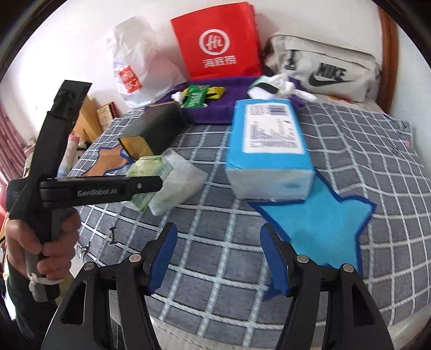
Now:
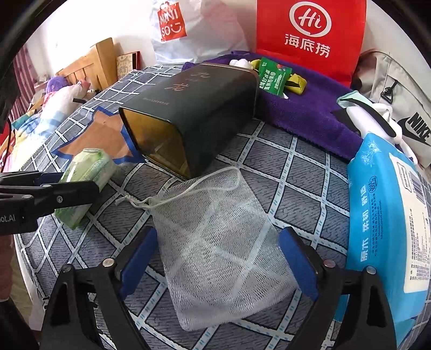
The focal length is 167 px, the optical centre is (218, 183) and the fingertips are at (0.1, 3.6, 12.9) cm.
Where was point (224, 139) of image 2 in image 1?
[168, 139]
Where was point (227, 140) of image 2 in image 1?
[172, 140]
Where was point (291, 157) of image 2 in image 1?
[204, 135]
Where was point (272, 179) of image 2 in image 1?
[193, 147]
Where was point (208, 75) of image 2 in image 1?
[153, 112]
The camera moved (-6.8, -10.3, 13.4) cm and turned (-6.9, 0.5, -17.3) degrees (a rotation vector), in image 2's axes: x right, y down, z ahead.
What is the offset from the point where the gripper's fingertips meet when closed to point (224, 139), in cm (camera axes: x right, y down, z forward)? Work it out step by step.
Same point in image 1: (168, 139)
Lens distortion: too large to triangulate
Depth: about 14.6 cm
Right of the camera: about 0.5 cm
Down from the camera: about -4.0 cm
From the fingertips = (right, down, depth) - fingertips = (0.5, -4.0, 14.6) - (0.1, 3.6, 12.9) = (0.4, -7.6, 1.7) cm
Between the fingers? no
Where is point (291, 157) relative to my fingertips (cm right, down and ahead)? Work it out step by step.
Same point in image 1: (204, 135)
Lens distortion: too large to triangulate
Depth: about 15.3 cm
Right of the camera: about 7.2 cm
Down from the camera: about -2.6 cm
From the fingertips = (right, down, depth) - fingertips = (7.2, -2.6, 15.3) - (0.1, 3.6, 12.9) = (7.1, -6.2, 2.4) cm
Between the fingers? no
